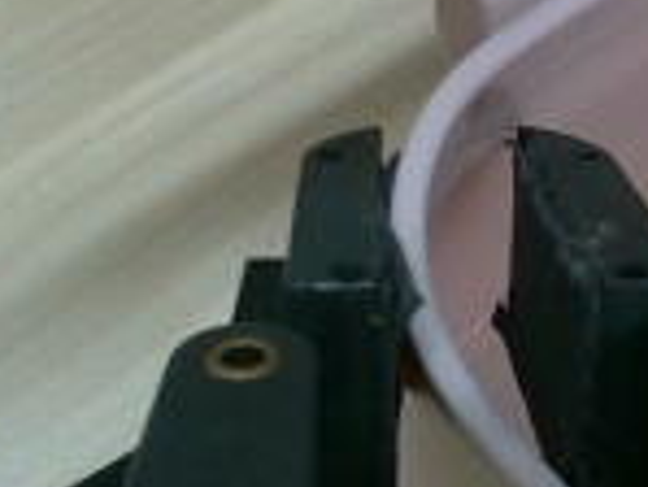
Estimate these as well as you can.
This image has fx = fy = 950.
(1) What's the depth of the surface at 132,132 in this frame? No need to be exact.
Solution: about 22 centimeters
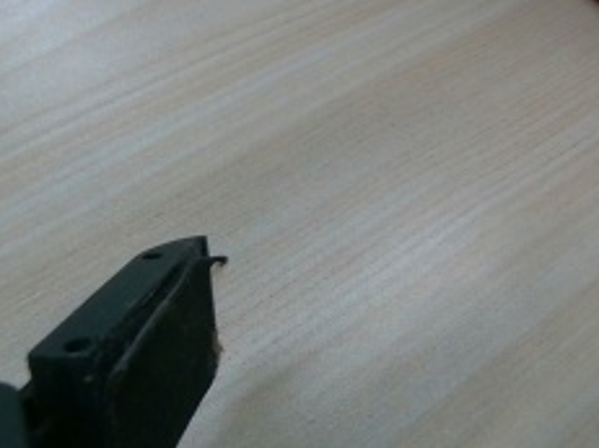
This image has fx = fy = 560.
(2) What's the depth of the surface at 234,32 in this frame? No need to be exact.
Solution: about 17 centimeters
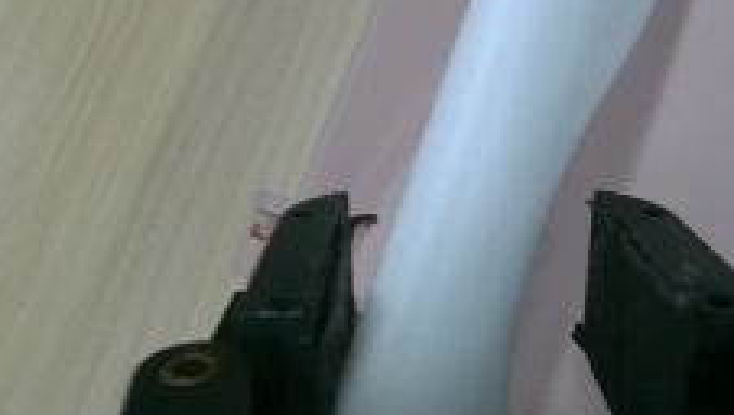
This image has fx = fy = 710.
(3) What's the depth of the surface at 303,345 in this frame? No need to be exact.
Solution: about 7 centimeters
